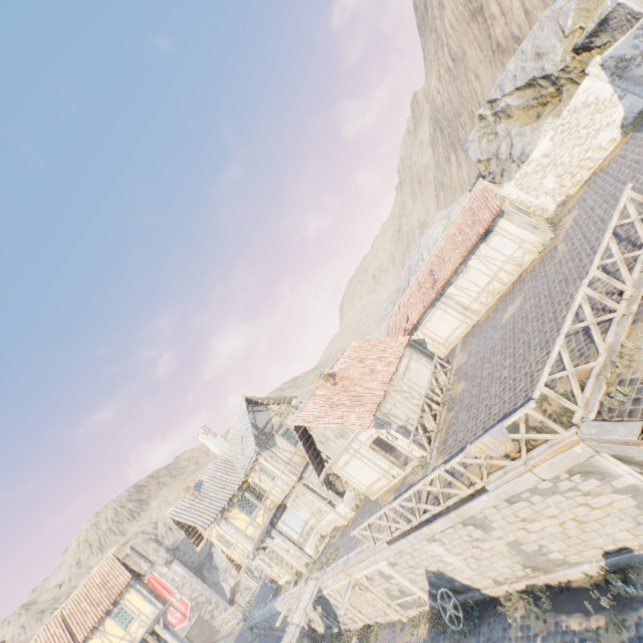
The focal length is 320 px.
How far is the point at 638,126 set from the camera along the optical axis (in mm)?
14477

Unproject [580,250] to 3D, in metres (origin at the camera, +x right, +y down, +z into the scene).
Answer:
(10.01, -2.74, 12.44)

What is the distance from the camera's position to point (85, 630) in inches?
835

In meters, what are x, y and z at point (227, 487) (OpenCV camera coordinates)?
(-6.55, 11.59, 22.41)

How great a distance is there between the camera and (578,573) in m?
8.68

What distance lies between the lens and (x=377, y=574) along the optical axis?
1418 centimetres

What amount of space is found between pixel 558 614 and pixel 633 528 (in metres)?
3.52

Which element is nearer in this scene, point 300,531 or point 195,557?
point 300,531

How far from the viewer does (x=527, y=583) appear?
980 centimetres

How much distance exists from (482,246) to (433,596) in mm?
16453

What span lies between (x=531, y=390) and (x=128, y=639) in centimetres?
2971

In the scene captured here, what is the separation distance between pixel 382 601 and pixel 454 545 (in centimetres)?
692

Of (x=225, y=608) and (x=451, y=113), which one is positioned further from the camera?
(x=451, y=113)

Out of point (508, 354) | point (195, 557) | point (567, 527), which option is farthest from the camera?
point (195, 557)

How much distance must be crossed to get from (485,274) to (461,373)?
591 cm

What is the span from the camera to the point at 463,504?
9.55 metres

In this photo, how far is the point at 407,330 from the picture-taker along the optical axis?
21469mm

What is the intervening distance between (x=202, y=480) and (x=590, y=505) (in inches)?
917

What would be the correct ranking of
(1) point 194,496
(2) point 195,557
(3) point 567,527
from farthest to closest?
1. (2) point 195,557
2. (1) point 194,496
3. (3) point 567,527

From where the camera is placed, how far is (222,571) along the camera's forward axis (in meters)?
53.8

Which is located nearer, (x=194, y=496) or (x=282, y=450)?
(x=282, y=450)

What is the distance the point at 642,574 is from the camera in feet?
24.7

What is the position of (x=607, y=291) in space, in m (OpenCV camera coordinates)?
(8.22, -0.85, 9.24)
